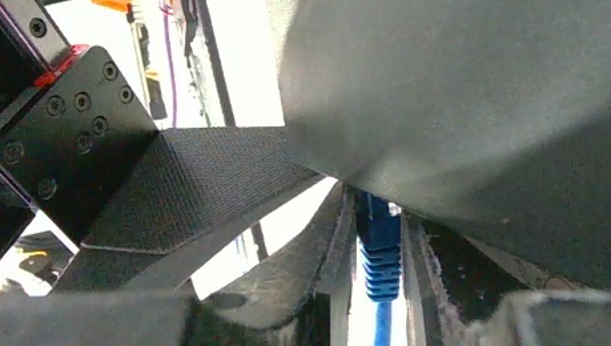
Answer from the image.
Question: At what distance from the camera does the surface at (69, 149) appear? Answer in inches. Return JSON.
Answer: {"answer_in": 7}

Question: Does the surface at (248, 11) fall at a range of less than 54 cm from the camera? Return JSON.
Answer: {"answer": true}

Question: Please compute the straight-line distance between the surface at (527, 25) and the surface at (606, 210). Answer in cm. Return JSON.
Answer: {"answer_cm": 3}

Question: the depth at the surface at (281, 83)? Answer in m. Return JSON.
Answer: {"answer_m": 0.16}

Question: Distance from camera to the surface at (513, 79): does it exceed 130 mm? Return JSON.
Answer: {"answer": false}

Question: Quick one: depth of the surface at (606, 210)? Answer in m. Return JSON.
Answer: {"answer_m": 0.07}

